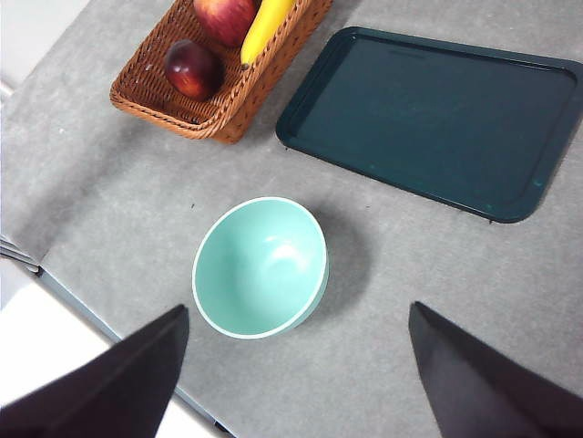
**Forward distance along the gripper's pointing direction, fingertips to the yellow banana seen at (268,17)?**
About 0.410 meters.

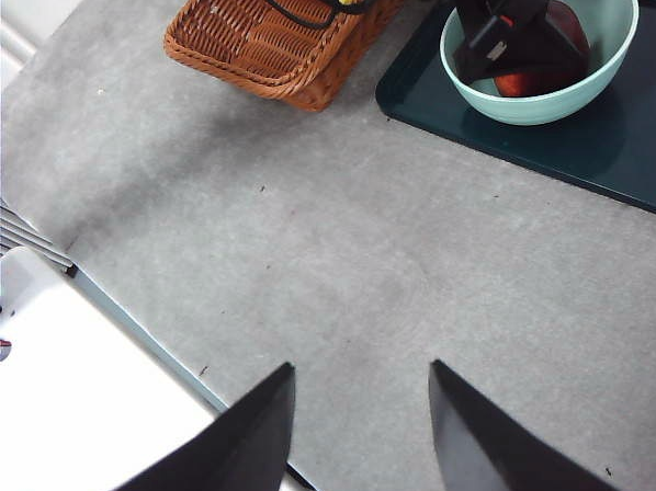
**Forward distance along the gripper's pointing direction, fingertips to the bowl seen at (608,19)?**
About 0.250 meters.

